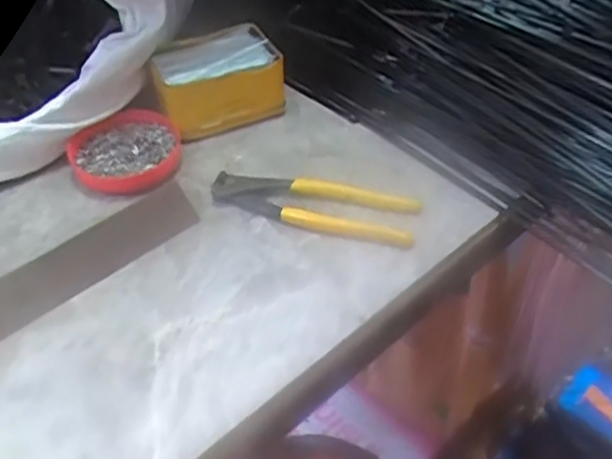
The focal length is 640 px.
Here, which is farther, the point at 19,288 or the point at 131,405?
the point at 19,288

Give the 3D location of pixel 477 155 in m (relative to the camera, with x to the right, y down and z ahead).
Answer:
(0.147, -0.064, 0.543)

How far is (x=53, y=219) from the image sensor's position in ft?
1.72

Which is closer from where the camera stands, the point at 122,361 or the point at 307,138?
the point at 122,361

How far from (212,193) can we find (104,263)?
0.10 metres

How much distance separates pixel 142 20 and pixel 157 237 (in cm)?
21.3

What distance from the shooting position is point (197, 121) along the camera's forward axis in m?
0.58

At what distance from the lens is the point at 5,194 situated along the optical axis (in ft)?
1.81

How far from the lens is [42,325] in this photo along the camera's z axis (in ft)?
1.50

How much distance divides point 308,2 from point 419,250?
305 millimetres

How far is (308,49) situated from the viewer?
2.034ft

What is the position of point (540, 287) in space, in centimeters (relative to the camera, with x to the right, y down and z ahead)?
(34.6, 8.6, 93.1)

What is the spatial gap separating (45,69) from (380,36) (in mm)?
306

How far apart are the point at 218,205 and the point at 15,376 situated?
194 mm

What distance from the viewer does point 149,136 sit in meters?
0.57

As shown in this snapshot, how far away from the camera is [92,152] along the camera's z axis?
0.56 m

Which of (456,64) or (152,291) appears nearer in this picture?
(152,291)

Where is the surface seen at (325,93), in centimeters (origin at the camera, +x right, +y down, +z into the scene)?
(2.0, -13.4, 62.8)

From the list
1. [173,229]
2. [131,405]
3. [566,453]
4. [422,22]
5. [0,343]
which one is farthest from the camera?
[566,453]

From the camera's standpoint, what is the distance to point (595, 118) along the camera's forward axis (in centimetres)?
50.6

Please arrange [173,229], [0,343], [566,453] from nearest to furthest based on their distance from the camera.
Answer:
1. [0,343]
2. [173,229]
3. [566,453]

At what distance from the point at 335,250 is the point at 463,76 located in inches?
7.80

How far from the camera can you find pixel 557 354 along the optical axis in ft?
3.58
